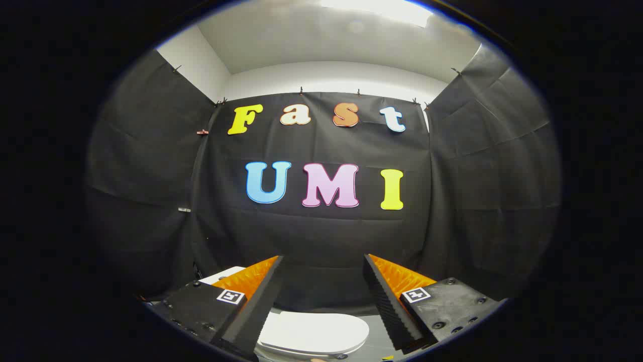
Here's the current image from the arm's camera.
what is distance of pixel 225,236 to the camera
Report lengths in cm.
Roughly 91.8 centimeters.
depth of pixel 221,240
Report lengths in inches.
Roughly 35.8 inches.
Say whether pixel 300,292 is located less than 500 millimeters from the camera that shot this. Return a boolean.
False
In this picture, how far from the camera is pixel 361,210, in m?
Roughly 0.988 meters.
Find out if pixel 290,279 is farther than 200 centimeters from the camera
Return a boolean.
False
